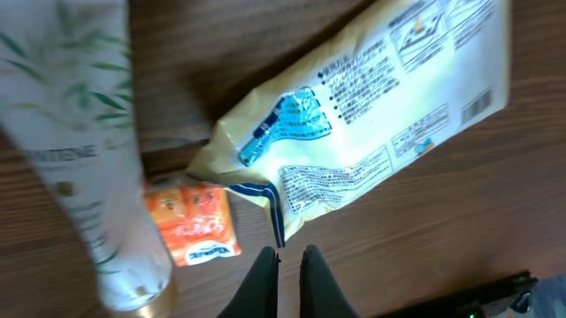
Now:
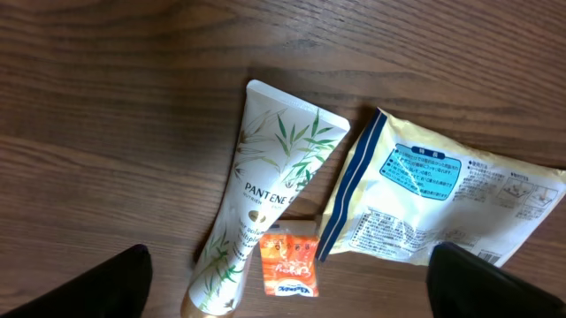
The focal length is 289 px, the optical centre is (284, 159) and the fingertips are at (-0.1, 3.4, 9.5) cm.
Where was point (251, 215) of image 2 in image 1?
[63, 191]
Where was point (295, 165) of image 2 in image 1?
[67, 94]
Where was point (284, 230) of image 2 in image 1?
[175, 182]
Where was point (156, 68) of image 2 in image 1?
out of view
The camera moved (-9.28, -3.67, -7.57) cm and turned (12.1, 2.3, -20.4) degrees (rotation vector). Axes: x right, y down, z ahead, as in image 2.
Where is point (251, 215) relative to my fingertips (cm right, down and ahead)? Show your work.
Same point in image 1: (63, 191)
Lens distortion: small
Without the rotation = (63, 191) rotated by (-12.1, -2.3, 20.4) degrees = (32, 169)
Disparity in x = 32 - 251 = -219 px
Pixels from centre = 32 - 284 = -252 px
Depth = (focal length · move right - pixels from centre · move ahead) / disparity = (289 · (-9.28) - (-252) · (-7.57)) / (-219) = (-2681.92 - 1907.64) / (-219) = -4589.56 / (-219) = 21.0 cm
Right of the camera = (x - centre x) · depth / focal length = (251 - 284) · 21.0 / 289 = -2.4 cm
Down from the camera = (y - centre y) · depth / focal length = (215 - 159) · 21.0 / 289 = 4.1 cm
From the fingertips = (right, down, depth) - fingertips = (-2.4, 4.1, 21.0) - (-0.1, 3.4, 9.5) = (-2.3, 0.7, 11.5) cm
Would closing now pinch that exact spot? no
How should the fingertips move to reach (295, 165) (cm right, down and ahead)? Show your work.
Same point in image 1: (67, 94)
Lens distortion: small
Without the rotation = (67, 94) rotated by (-12.1, -2.3, 20.4) degrees = (86, 83)
Disparity in x = 86 - 295 = -209 px
Pixels from centre = 86 - 284 = -198 px
Depth = (focal length · move right - pixels from centre · move ahead) / disparity = (289 · (-9.28) - (-198) · (-7.57)) / (-209) = (-2681.92 - 1498.86) / (-209) = -4180.78 / (-209) = 20.0 cm
Right of the camera = (x - centre x) · depth / focal length = (295 - 284) · 20.0 / 289 = 0.8 cm
Down from the camera = (y - centre y) · depth / focal length = (165 - 159) · 20.0 / 289 = 0.4 cm
From the fingertips = (right, down, depth) - fingertips = (0.8, 0.4, 20.0) - (-0.1, 3.4, 9.5) = (0.9, -3.0, 10.5) cm
Would closing now pinch that exact spot? no
